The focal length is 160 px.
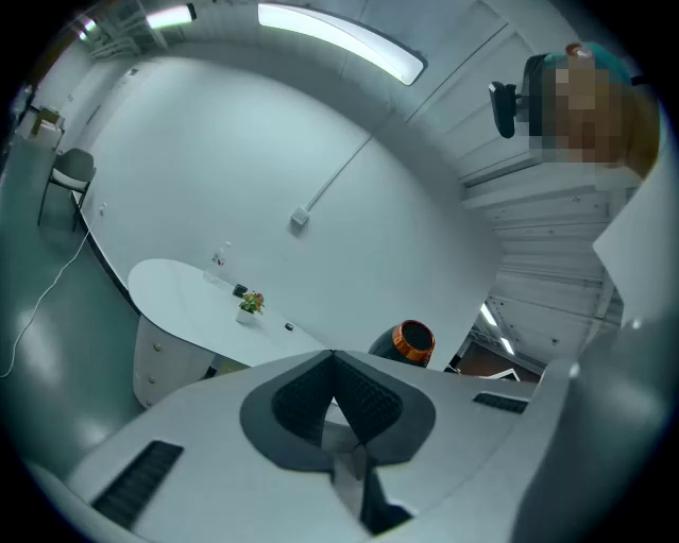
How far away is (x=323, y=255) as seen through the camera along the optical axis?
3.288ft

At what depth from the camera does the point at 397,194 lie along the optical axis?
1091mm

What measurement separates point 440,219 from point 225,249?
5.098 feet

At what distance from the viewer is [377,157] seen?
103.3 cm

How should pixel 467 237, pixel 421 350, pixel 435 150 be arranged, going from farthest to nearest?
1. pixel 467 237
2. pixel 435 150
3. pixel 421 350

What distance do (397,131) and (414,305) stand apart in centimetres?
147.2

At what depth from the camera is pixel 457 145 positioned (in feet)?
3.12

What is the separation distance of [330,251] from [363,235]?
0.25m

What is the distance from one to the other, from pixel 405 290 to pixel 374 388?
1.20m

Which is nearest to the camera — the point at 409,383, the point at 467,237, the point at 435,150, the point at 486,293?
the point at 409,383

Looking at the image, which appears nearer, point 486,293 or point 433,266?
point 433,266

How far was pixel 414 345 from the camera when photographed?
0.19 meters

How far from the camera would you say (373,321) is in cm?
112.3

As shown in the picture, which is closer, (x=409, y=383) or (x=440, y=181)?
(x=409, y=383)

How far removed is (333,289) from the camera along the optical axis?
1.03 metres

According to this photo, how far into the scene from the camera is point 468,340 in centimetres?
346.9

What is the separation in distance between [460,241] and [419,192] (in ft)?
2.04

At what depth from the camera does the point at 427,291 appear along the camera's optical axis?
1.22 metres

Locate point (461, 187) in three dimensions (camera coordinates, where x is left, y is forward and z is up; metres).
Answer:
(-1.205, 1.250, 0.827)

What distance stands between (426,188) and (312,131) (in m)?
0.99

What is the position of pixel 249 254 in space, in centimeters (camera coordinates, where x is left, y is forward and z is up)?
(54.9, 89.7, 10.3)

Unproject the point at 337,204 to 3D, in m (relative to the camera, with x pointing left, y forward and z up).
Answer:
(0.014, 0.995, 0.436)

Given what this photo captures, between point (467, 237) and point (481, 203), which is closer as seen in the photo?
point (481, 203)
